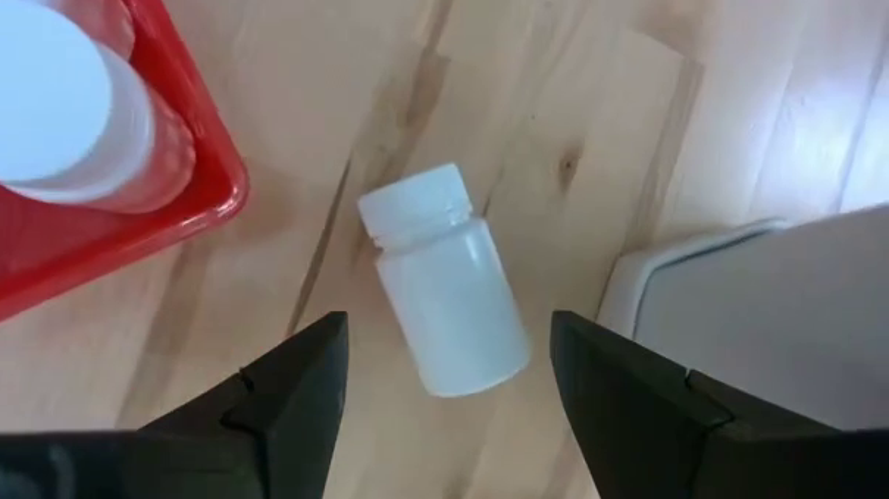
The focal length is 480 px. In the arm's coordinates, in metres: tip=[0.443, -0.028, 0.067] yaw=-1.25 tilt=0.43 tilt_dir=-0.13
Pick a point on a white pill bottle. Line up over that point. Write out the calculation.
White pill bottle: pixel (445, 301)
Going straight down, the gripper lands at: (425, 318)
Error right in the picture ≈ 0.006 m
Error up in the picture ≈ 0.005 m
Picture right, in the arm's axes = (cos(yaw), sin(yaw)) = (cos(-1.25), sin(-1.25)) = (0.315, -0.949)
Picture up, in the arm's axes = (-sin(yaw), cos(yaw)) = (0.949, 0.315)
Move = error right × picture right + error up × picture up = 0.006 × (0.315, -0.949) + 0.005 × (0.949, 0.315) = (0.007, -0.004) m
New position = tip + move = (0.443, -0.028) + (0.007, -0.004) = (0.450, -0.032) m
Length of the move = √(0.007² + (-0.004)²) = 0.008 m
Already lined up (within 0.02 m)? 0.008 < 0.02, so yes
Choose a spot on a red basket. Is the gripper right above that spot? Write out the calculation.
Red basket: pixel (37, 244)
Going straight down, the gripper lands at: (425, 318)
Error right in the picture ≈ -0.121 m
Error up in the picture ≈ 0.021 m
Picture right, in the arm's axes = (cos(yaw), sin(yaw)) = (cos(-1.25), sin(-1.25)) = (0.315, -0.949)
Picture up, in the arm's axes = (-sin(yaw), cos(yaw)) = (0.949, 0.315)
Move = error right × picture right + error up × picture up = -0.121 × (0.315, -0.949) + 0.021 × (0.949, 0.315) = (-0.018, 0.121) m
New position = tip + move = (0.443, -0.028) + (-0.018, 0.121) = (0.425, 0.093) m
Length of the move = √((-0.018)² + 0.121²) = 0.122 m
Lined up (within 0.02 m)? 0.122 ≥ 0.02, so no
